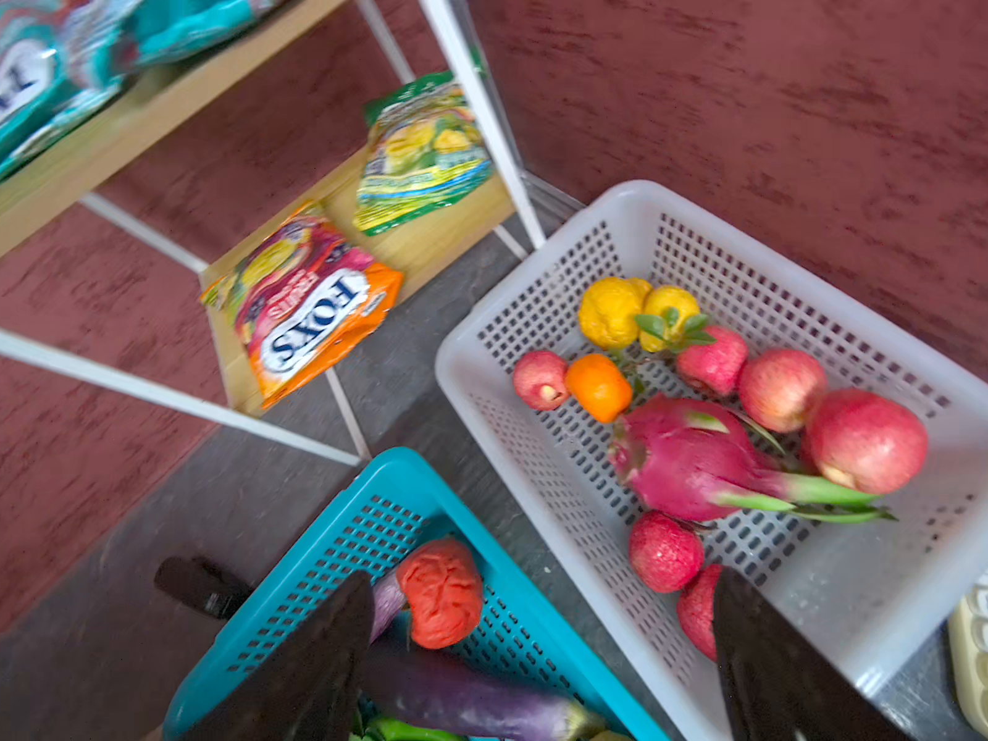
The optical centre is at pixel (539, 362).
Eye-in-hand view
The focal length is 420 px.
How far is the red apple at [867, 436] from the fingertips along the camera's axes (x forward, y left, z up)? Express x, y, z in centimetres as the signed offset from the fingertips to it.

(15.2, -19.7, 0.8)

